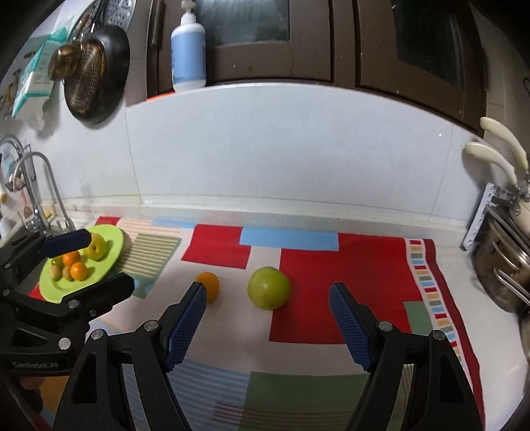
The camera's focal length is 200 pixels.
Operator: With y measured downward from the top of the image, whose center has the lower y number, the white tiled backsplash or the apple?
Robot: the white tiled backsplash
Operator: If this picture were rotated 90 degrees clockwise, which of the apple or the white tiled backsplash would be further left?
Robot: the apple
